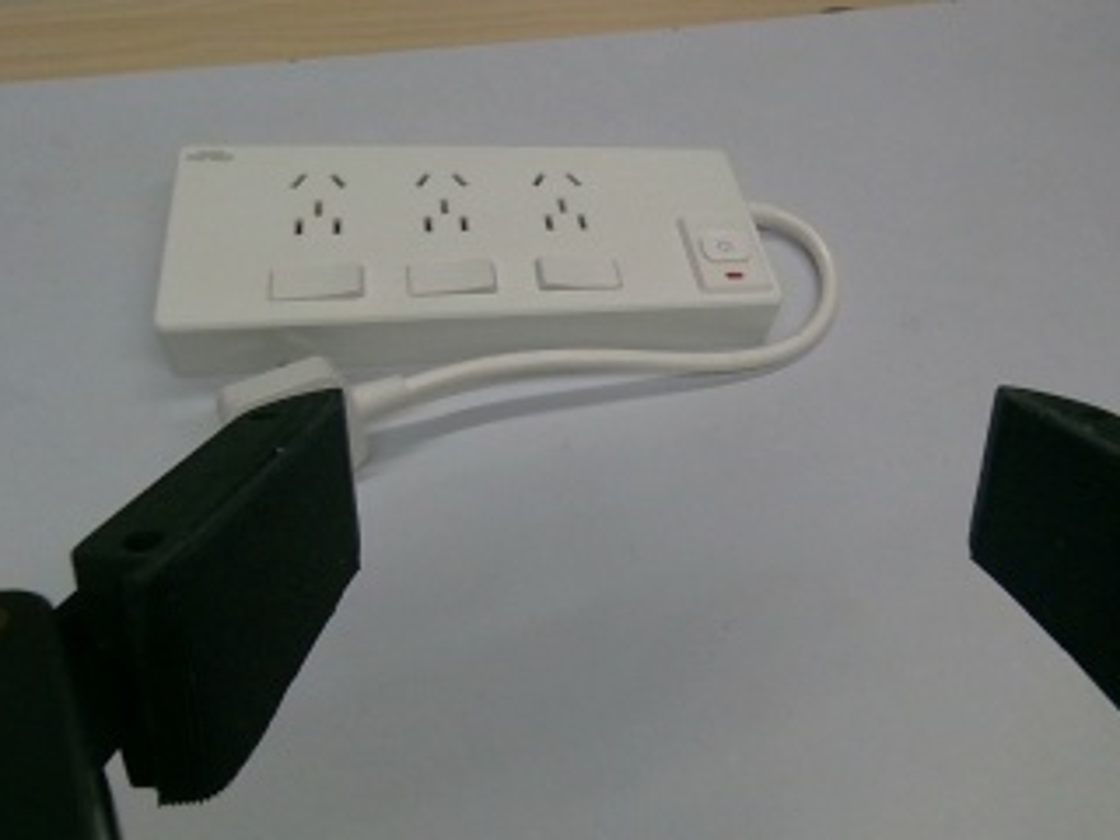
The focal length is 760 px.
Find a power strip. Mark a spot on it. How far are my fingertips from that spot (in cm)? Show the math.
Where the fingertips would meet: pixel (680, 471), depth ~ 11.4 cm
Power strip: pixel (376, 253), depth ~ 26.1 cm
Ahead = object depth - fingertip depth = 26.1 - 11.4 = 14.7 cm
Right of the fingertips ~ -9.2 cm
Down from the fingertips ~ -6.5 cm
Straight-line distance = sqrt(ahead**2 + right**2 + down**2) = sqrt(14.7**2 + (-9.2)**2 + (-6.5)**2) = 18.5 cm
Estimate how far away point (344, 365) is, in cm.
25.9
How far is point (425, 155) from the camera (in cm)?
29.0
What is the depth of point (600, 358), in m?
0.264
